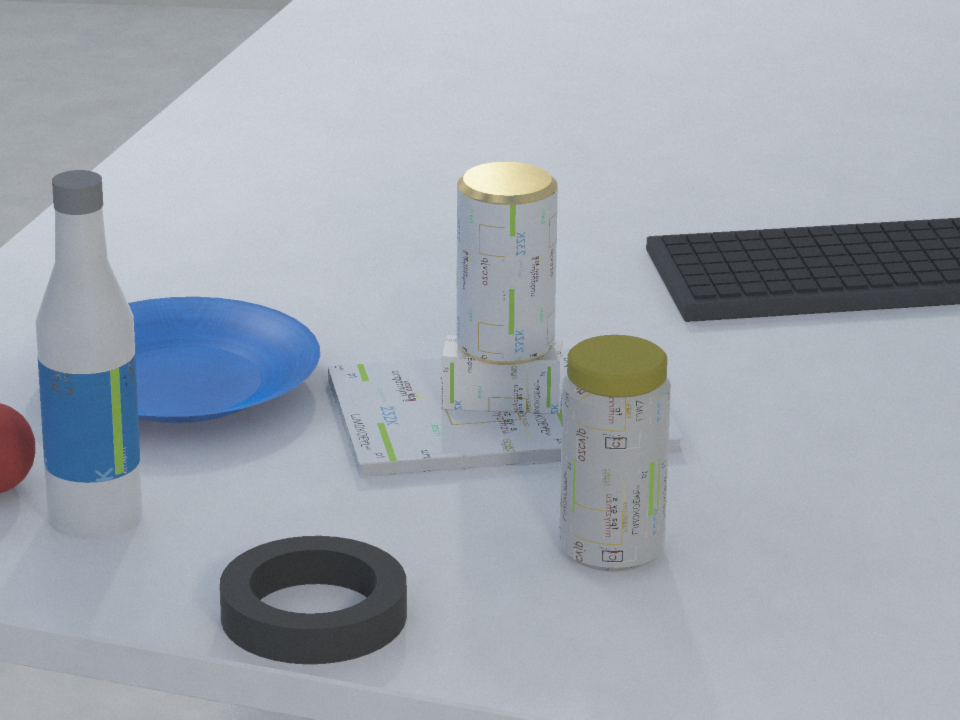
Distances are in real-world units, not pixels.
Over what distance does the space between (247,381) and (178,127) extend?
499 millimetres

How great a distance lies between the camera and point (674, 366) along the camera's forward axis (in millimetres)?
2135

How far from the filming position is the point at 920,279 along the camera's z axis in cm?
223.2

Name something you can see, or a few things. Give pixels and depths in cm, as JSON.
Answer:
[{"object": "plate", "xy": [215, 356], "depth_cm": 213.5}]

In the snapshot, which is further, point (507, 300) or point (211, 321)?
point (211, 321)

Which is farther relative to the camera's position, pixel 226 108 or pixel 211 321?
pixel 226 108

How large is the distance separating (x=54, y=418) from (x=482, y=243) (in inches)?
12.03

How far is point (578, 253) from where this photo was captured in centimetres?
231.2

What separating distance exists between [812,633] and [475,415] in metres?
0.33

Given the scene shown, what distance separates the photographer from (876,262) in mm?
2259

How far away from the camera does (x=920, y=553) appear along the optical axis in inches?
74.63

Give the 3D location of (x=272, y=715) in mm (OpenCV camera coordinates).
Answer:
(-205, 352, 3009)

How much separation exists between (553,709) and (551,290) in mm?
373

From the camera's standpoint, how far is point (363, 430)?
2.02 meters

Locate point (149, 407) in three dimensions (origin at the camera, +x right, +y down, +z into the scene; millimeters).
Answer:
(-224, 32, 2062)

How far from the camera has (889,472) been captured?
199.3 cm

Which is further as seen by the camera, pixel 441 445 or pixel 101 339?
pixel 441 445

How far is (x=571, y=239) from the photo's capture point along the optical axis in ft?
7.66
